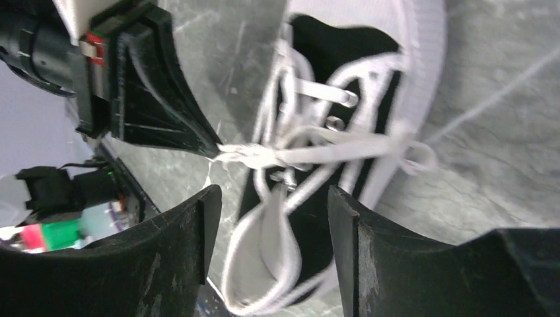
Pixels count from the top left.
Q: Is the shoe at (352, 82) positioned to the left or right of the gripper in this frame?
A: Right, judging by the image.
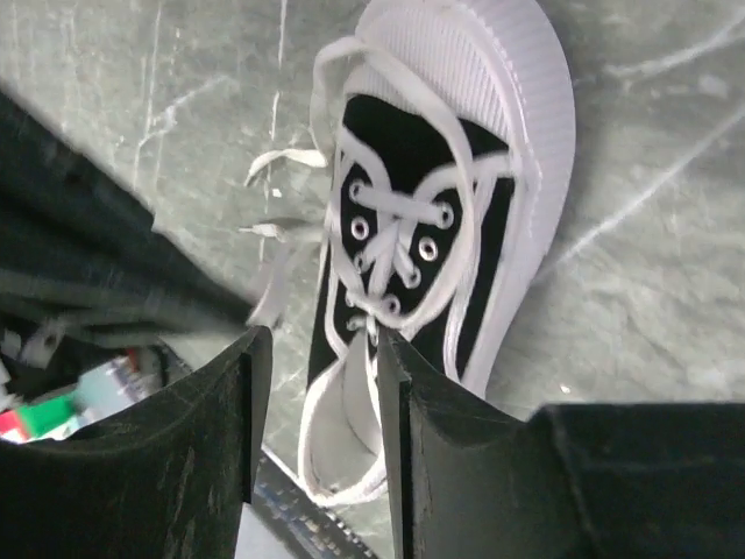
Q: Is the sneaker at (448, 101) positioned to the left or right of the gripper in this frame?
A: Right, judging by the image.
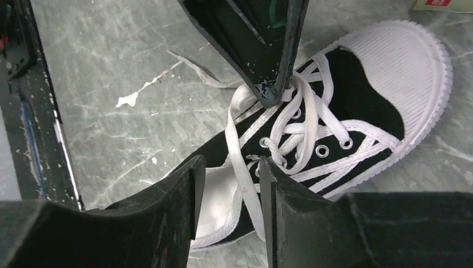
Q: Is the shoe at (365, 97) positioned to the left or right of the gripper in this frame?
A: Right, judging by the image.
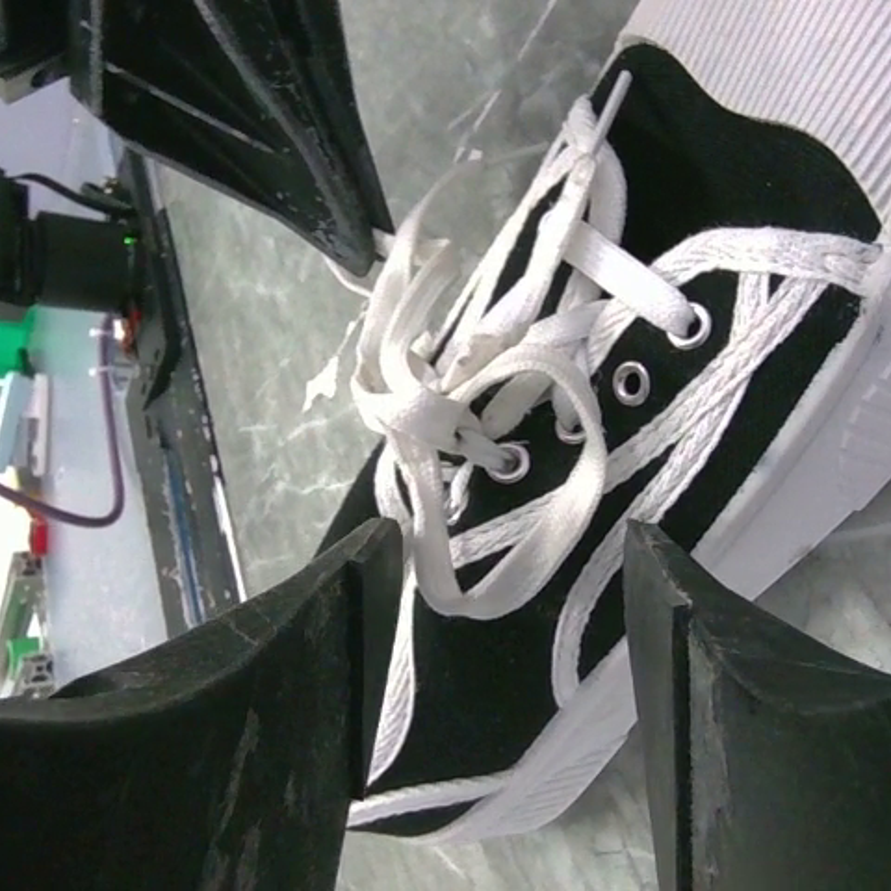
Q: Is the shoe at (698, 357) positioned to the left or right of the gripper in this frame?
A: Right, judging by the image.
